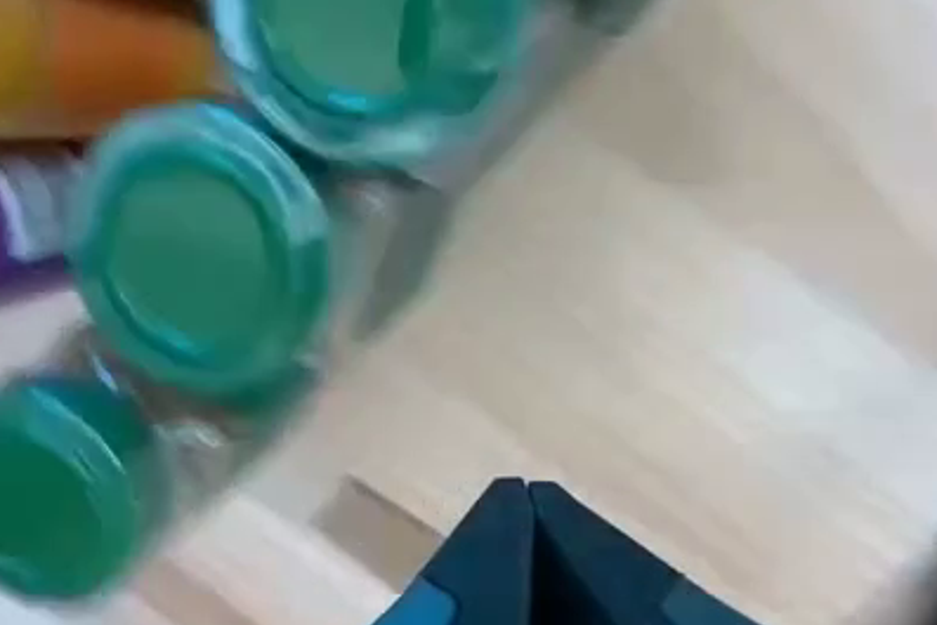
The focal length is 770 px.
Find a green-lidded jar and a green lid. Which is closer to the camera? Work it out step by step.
Green-lidded jar: pixel (364, 36), depth ≈ 10.8 cm
Green lid: pixel (50, 479), depth ≈ 14.1 cm
Comparison: 10.8 < 14.1
Closer to the camera: green-lidded jar
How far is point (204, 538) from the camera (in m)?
0.319
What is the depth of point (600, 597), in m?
0.070
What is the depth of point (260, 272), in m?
0.117
